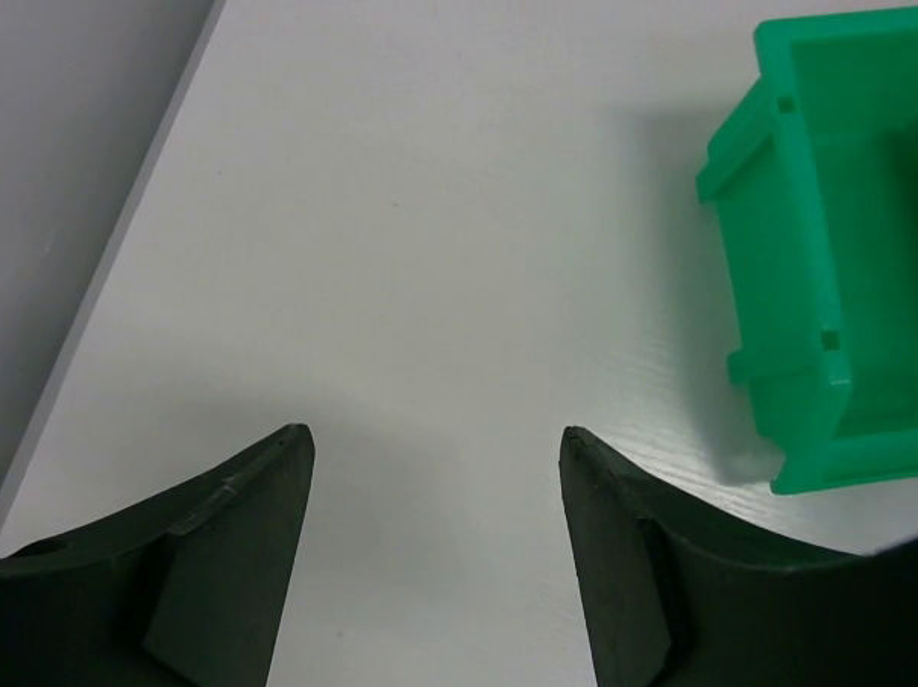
[request] Is the gap between the fingertips and the green bin near (858, 325) smaller than 40 cm? Write 1 for yes and 0 for no.
[reply] 1
